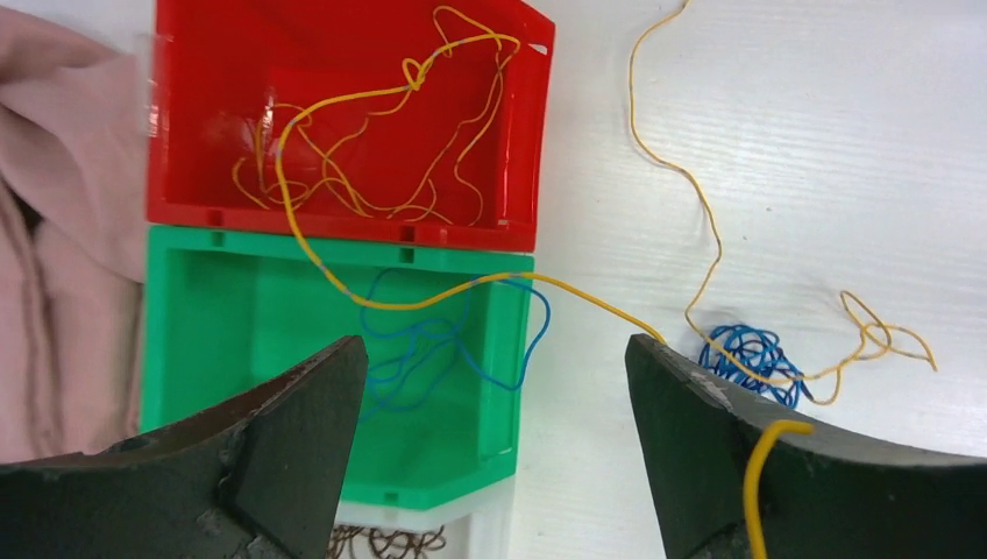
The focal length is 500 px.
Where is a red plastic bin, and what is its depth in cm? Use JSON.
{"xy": [251, 55], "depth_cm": 27.5}
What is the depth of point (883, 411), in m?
0.290
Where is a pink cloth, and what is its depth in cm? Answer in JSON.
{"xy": [73, 142], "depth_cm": 23.8}
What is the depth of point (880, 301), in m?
0.285
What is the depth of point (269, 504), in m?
0.086
